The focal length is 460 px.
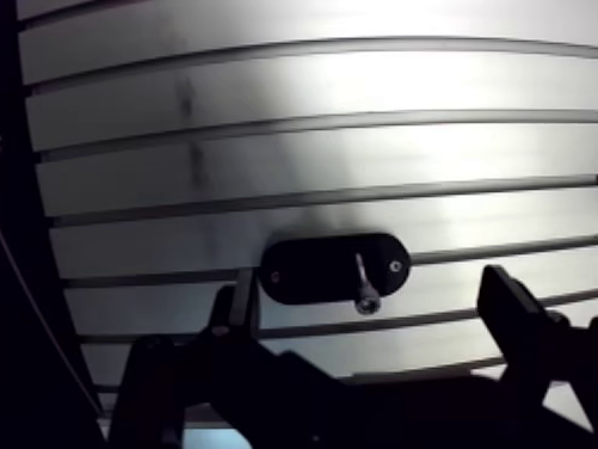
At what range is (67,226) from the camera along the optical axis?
12.16 inches

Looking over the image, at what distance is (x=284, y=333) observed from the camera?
0.342m

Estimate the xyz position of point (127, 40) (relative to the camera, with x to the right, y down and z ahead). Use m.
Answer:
(-0.114, -0.123, 0.272)

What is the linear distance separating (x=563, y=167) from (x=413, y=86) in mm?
134

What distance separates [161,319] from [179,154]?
12.6 cm

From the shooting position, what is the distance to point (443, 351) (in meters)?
0.343

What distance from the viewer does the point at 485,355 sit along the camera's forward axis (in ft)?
1.133

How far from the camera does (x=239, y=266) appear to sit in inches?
12.54

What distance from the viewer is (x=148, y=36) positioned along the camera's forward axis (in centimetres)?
27.2

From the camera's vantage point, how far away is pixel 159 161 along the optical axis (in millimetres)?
296

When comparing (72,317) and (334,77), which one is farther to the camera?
(72,317)

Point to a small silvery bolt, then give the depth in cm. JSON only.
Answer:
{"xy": [365, 287], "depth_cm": 27.6}

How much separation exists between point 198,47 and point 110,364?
0.840ft

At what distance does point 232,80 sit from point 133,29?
0.255 ft

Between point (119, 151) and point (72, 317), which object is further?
point (72, 317)

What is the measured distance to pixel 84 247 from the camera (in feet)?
1.027

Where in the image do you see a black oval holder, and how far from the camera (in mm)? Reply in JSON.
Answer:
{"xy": [331, 268], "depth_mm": 303}

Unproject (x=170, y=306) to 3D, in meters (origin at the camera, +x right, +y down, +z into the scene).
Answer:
(-0.095, 0.061, 0.327)
